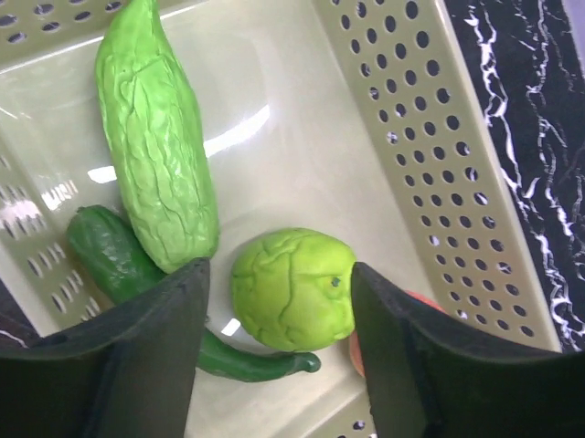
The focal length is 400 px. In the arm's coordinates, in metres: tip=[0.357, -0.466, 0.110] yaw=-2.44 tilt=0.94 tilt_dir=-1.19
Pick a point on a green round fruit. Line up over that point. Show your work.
Green round fruit: at (292, 287)
Going straight down, the gripper lands at: (238, 258)
Gap right in the image ≈ 0.017 m
Gap up in the image ≈ -0.012 m
Image right, in the arm's axes = (cos(yaw), sin(yaw)) = (cos(-2.44), sin(-2.44)) = (-0.764, -0.645)
Image up, in the arm's axes = (-sin(yaw), cos(yaw)) = (0.645, -0.764)
Move = gap right × image right + gap up × image up = 0.017 × (-0.764, -0.645) + (-0.012) × (0.645, -0.764) = (-0.021, -0.002) m
Target = tip + move = (0.357, -0.466) + (-0.021, -0.002) = (0.336, -0.468) m
Distance to move = √((-0.021)² + (-0.002)²) = 0.021 m
Lined up already (within 0.02 m)? 0.021 ≥ 0.02, so no
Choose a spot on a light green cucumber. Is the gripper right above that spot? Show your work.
Light green cucumber: at (156, 146)
Going straight down, the gripper lands at: (238, 258)
Gap right in the image ≈ -0.040 m
Gap up in the image ≈ 0.051 m
Image right, in the arm's axes = (cos(yaw), sin(yaw)) = (cos(-2.44), sin(-2.44)) = (-0.764, -0.645)
Image up, in the arm's axes = (-sin(yaw), cos(yaw)) = (0.645, -0.764)
Move = gap right × image right + gap up × image up = -0.040 × (-0.764, -0.645) + 0.051 × (0.645, -0.764) = (0.063, -0.013) m
Target = tip + move = (0.357, -0.466) + (0.063, -0.013) = (0.420, -0.479) m
Distance to move = √(0.063² + (-0.013)²) = 0.064 m
Lined up (within 0.02 m)? 0.064 ≥ 0.02, so no
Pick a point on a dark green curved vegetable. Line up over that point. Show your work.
Dark green curved vegetable: at (110, 256)
Going straight down, the gripper lands at: (238, 258)
Gap right in the image ≈ -0.059 m
Gap up in the image ≈ 0.003 m
Image right, in the arm's axes = (cos(yaw), sin(yaw)) = (cos(-2.44), sin(-2.44)) = (-0.764, -0.645)
Image up, in the arm's axes = (-sin(yaw), cos(yaw)) = (0.645, -0.764)
Move = gap right × image right + gap up × image up = -0.059 × (-0.764, -0.645) + 0.003 × (0.645, -0.764) = (0.047, 0.036) m
Target = tip + move = (0.357, -0.466) + (0.047, 0.036) = (0.404, -0.430) m
Distance to move = √(0.047² + 0.036²) = 0.059 m
Lined up already (within 0.02 m)? 0.059 ≥ 0.02, so no
